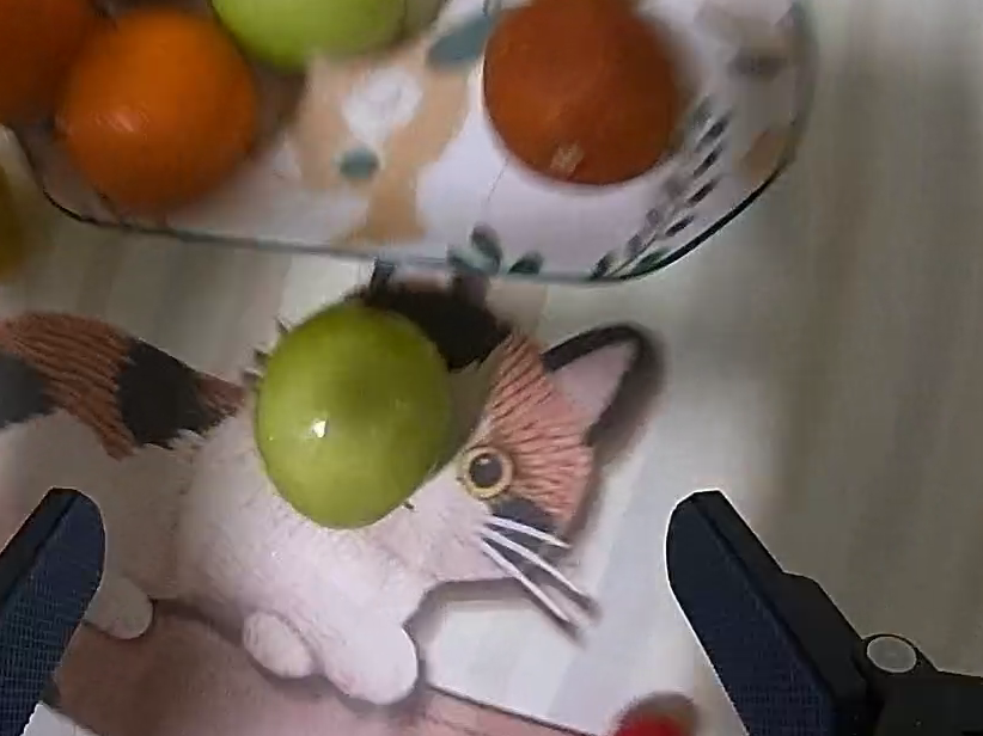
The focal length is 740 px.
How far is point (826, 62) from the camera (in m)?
0.206
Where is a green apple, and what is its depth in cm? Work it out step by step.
Position in the image: (350, 400)
Edges: (276, 485), (426, 336)
Apparent span = sqrt((426 - 276)^2 + (485 - 336)^2) = 211 px
True span: about 5.5 cm
Depth = focal length * true span / apparent span = 740 * 5.5 / 211 = 19.3 cm
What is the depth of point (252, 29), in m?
0.207
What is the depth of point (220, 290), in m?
0.247
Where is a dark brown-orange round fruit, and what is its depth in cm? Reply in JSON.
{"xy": [582, 87], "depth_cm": 16.8}
